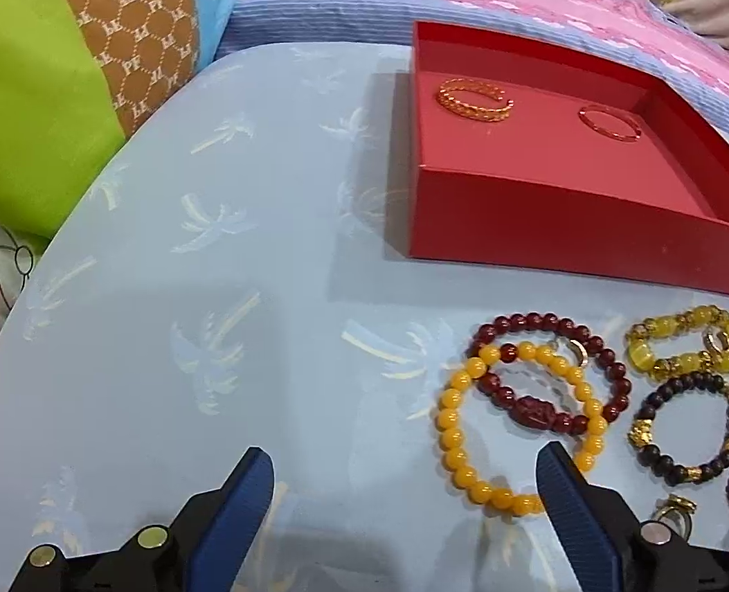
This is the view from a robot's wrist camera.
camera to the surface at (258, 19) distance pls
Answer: 41.9 centimetres
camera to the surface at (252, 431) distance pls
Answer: 14.0 centimetres
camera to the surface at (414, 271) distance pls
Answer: 18.7 centimetres
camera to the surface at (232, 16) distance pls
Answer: 41.5 centimetres
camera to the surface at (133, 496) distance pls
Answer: 12.2 centimetres
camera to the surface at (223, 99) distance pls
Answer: 30.1 centimetres
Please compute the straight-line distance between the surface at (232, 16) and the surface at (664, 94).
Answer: 47.2 centimetres
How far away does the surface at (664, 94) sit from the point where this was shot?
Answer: 28.9 centimetres
